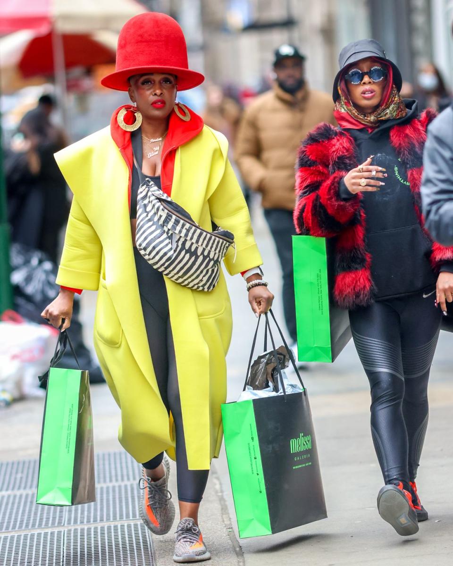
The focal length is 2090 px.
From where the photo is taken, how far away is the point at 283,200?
14.5m

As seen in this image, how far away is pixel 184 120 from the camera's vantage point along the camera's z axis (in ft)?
26.2

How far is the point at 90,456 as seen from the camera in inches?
315

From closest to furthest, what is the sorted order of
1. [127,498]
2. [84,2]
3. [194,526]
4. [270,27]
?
[194,526], [127,498], [84,2], [270,27]

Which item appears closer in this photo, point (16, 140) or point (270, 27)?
point (16, 140)

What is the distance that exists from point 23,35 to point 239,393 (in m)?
13.5

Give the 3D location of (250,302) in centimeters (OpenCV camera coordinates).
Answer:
(9, 7, 806)

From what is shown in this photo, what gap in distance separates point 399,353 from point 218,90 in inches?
1112

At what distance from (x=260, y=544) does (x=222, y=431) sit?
1.51 ft

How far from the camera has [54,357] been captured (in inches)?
316

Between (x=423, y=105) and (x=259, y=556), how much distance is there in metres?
15.4

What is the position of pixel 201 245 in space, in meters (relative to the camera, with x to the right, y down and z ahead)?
(-0.09, -0.14, 7.59)

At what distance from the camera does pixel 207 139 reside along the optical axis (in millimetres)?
7980

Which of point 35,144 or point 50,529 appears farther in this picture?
point 35,144

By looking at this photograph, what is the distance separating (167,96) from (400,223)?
39.3 inches

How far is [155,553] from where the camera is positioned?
8055 mm

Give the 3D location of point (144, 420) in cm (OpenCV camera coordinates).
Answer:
(-31, 52, 784)

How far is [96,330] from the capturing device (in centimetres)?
804

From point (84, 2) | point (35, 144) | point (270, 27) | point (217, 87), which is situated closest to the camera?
point (35, 144)

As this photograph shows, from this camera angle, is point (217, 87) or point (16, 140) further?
point (217, 87)

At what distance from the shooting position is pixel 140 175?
25.6 ft

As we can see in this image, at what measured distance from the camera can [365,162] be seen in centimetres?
761

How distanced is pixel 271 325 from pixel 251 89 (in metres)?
53.4
